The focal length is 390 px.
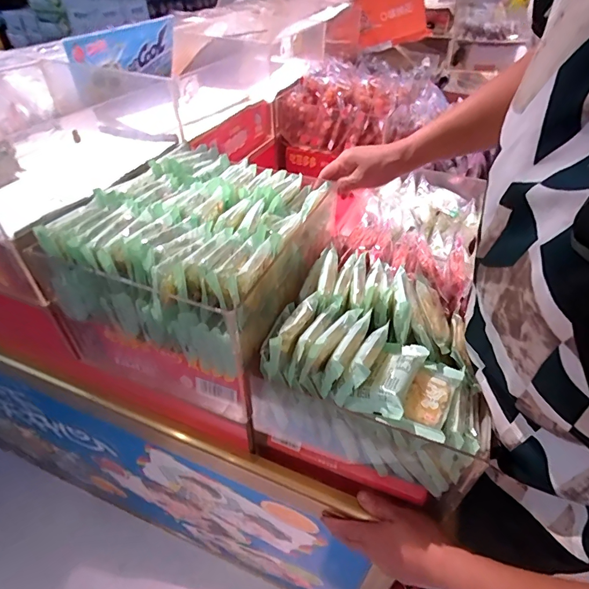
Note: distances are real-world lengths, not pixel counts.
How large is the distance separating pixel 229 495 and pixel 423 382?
45.5 centimetres

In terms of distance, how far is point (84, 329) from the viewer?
1.640 feet

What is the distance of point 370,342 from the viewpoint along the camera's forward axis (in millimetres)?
384

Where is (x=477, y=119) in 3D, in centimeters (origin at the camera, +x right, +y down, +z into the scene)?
(22.9, -21.7, 48.5)

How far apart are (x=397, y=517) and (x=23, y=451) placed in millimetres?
1184

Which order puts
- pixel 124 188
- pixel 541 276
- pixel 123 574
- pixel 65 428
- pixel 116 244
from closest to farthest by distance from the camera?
pixel 541 276 < pixel 116 244 < pixel 124 188 < pixel 65 428 < pixel 123 574

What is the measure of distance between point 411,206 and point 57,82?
25.52 inches

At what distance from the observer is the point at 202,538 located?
0.96m

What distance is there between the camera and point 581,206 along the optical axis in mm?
192

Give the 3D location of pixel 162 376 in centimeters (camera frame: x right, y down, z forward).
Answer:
(-16.7, 10.5, 50.1)

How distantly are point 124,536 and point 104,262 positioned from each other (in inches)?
40.34

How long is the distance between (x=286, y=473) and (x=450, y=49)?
5.103 feet

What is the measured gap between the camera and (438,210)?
2.442ft

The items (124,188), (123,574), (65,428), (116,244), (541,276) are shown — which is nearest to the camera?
(541,276)

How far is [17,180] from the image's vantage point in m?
0.41

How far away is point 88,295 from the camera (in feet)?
1.48

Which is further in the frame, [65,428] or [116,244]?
[65,428]

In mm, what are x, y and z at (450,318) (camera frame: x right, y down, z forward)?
(197, 31, 481)

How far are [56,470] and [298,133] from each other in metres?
1.13

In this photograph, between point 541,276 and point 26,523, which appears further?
point 26,523

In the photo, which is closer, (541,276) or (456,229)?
(541,276)

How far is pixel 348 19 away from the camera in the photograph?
117.8cm

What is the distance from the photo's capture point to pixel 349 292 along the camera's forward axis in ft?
1.45
